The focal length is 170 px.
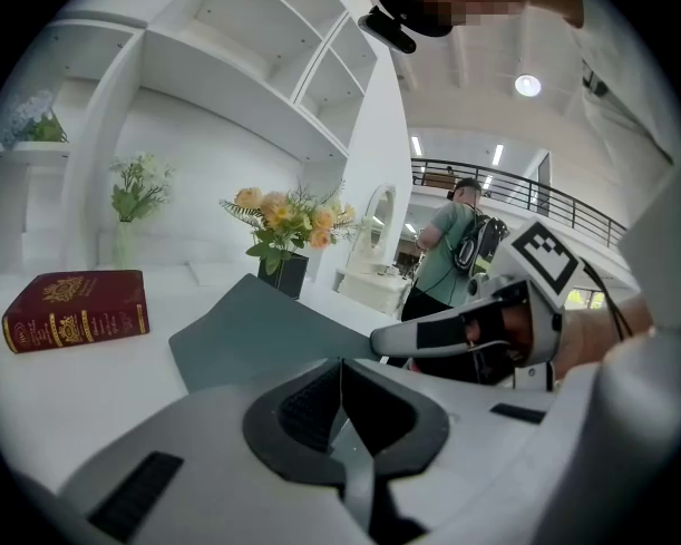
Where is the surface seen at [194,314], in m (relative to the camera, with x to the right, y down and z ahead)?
(-0.254, 0.073, 0.234)

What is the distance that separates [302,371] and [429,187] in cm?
467.5

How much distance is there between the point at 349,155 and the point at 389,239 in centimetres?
138.7

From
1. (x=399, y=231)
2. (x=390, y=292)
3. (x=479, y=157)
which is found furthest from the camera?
(x=479, y=157)

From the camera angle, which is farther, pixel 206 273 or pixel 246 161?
pixel 246 161

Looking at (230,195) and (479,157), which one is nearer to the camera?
(230,195)

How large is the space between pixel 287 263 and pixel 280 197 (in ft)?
0.54

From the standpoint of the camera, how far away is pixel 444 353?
0.10 m

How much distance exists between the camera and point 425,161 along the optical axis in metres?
3.74

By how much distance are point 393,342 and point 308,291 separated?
439 mm

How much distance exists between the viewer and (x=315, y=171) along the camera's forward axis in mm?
662

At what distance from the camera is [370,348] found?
138 millimetres

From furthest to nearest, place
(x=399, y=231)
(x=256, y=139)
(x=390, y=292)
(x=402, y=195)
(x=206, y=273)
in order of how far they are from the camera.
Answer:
(x=399, y=231) → (x=402, y=195) → (x=390, y=292) → (x=256, y=139) → (x=206, y=273)

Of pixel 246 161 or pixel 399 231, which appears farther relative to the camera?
pixel 399 231

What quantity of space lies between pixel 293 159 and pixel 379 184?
949 mm

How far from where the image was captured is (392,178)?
158.7cm

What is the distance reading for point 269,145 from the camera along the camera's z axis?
544mm

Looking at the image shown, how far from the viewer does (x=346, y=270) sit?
1.25 m

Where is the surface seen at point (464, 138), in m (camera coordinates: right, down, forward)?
(3.358, -3.664, 3.258)

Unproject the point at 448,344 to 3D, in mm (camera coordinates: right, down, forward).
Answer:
(76, 51, 101)

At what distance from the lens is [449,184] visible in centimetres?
345.2

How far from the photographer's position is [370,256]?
1.52m

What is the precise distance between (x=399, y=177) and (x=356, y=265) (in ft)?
4.14
